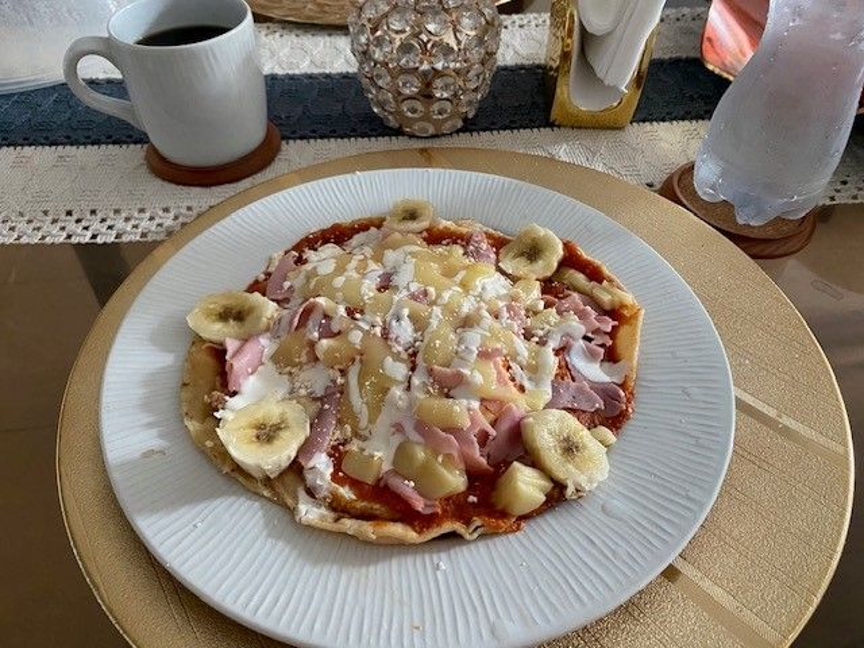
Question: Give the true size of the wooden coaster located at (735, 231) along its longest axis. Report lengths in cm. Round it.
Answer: 9 centimetres.

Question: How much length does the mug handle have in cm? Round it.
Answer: 6 centimetres.

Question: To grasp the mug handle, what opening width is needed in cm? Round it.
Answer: 3 centimetres.

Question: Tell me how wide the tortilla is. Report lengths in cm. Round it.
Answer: 18 centimetres.

